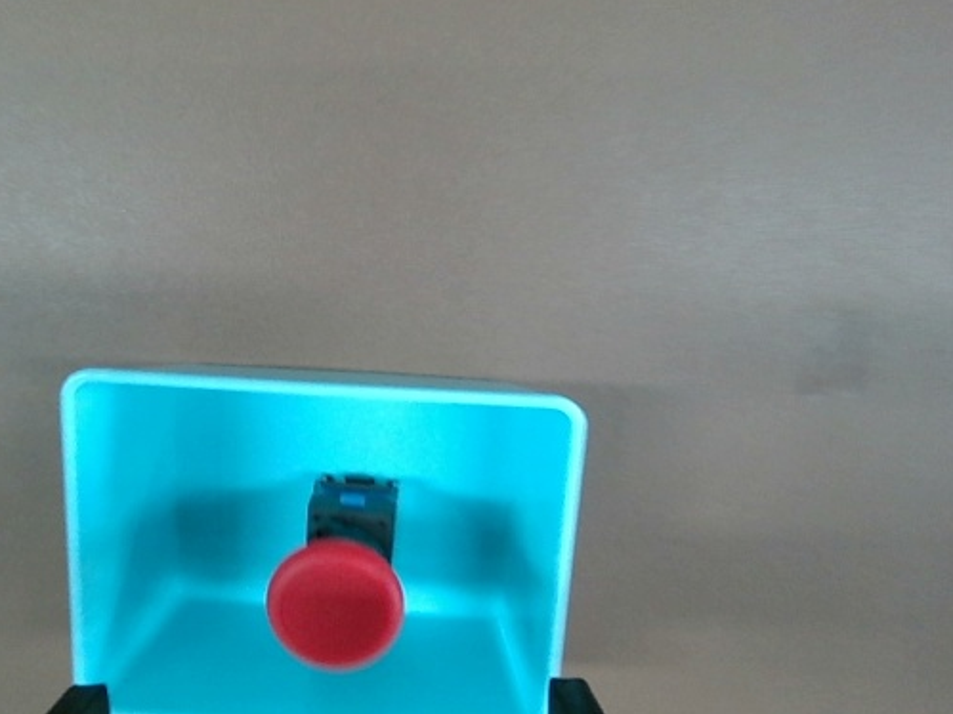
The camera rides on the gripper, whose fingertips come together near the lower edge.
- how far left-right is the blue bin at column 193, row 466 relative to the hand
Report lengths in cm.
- Left 6.2 centimetres
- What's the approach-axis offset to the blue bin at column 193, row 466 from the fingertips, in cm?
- 12.4 centimetres
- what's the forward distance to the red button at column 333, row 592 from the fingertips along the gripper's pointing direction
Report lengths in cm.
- 4.0 centimetres
